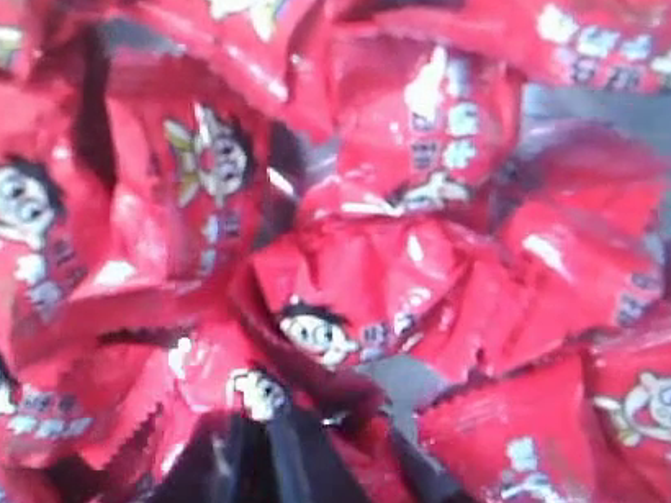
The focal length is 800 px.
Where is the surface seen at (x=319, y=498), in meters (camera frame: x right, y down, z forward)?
(-0.002, 0.027, 0.090)

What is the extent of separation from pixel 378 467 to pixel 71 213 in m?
0.06

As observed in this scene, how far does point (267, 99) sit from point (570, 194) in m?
0.04

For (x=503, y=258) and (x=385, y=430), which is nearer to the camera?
(x=503, y=258)

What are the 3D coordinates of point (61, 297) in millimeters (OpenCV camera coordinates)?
(-37, 6, 106)

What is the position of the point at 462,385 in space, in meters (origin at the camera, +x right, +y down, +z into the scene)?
(0.019, 0.021, 0.127)

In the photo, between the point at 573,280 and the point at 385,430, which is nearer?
the point at 573,280

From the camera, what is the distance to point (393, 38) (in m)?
0.10

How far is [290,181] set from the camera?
11.4 cm

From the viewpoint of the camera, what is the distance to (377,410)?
0.13m

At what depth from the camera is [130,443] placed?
135 millimetres

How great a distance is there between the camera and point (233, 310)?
0.12 meters

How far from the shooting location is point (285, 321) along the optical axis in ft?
0.37

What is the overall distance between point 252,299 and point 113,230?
0.02 m

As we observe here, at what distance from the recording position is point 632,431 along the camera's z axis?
0.408ft

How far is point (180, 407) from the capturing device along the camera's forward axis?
123 mm

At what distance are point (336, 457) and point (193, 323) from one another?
3.3cm

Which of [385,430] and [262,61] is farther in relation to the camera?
[385,430]

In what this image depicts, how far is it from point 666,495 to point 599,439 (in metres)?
0.01

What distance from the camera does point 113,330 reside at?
119 mm

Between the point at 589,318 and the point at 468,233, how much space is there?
0.76 inches
